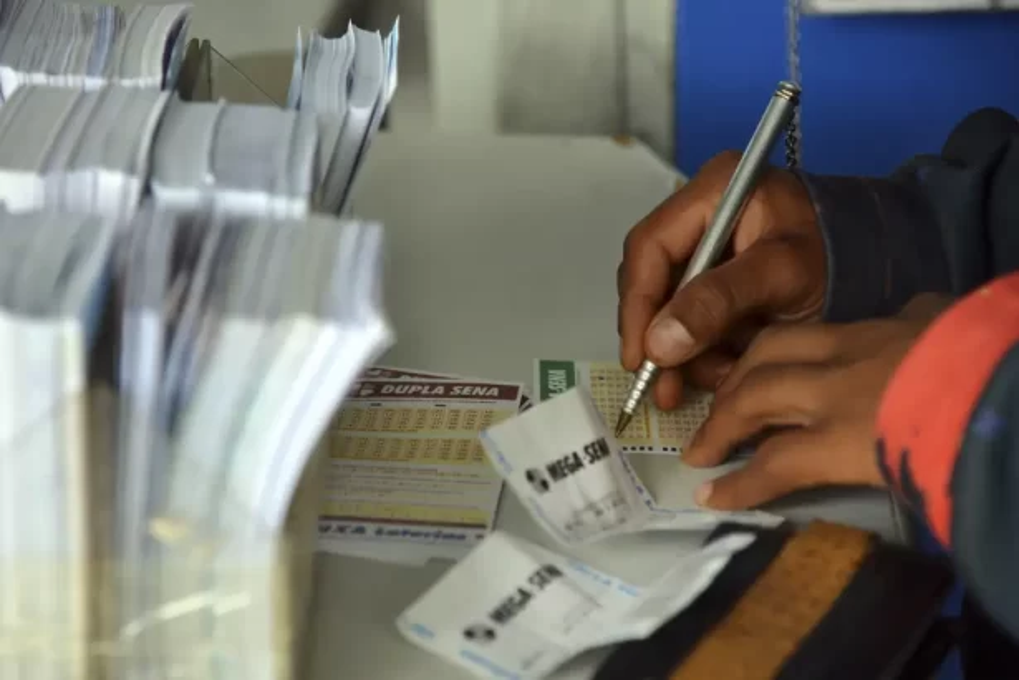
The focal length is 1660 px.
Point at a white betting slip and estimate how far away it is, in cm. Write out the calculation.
Location: (590, 476)
Opposite edges: (484, 433), (776, 523)
Span in pixels = √((776 - 484)² + (523 - 433)²) = 306 px
Real span ≈ 10.4 cm
Depth = focal length · real span / span in pixels = 1660 · 10.4 / 306 = 56.4 cm
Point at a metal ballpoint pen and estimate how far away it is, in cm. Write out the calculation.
Location: (723, 221)
Opposite edges: (617, 433), (792, 85)
Span in pixels = √((792 - 617)² + (433 - 85)²) = 390 px
Real span ≈ 15.2 cm
Depth = focal length · real span / span in pixels = 1660 · 15.2 / 390 = 64.7 cm
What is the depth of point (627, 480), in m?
0.569
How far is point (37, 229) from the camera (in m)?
0.423
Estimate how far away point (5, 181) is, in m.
0.452
